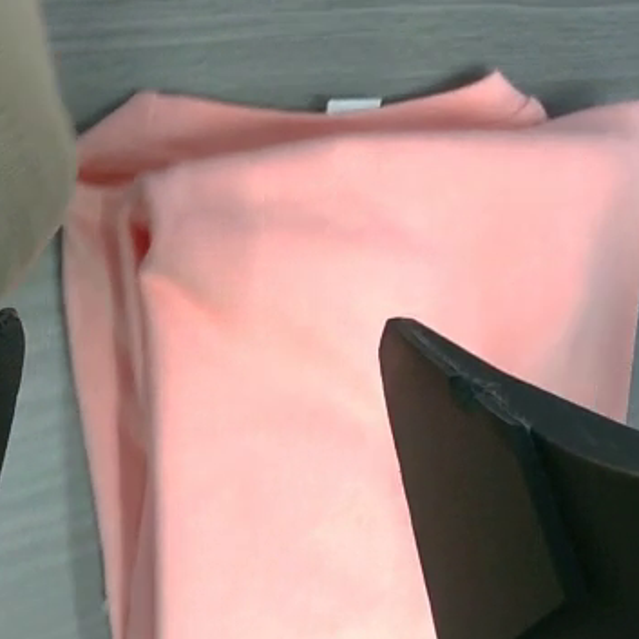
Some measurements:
axial distance tip to the cloth at (247, 243) (cm)	5.6
side shift to align with the cloth at (247, 243) (cm)	1.1 right
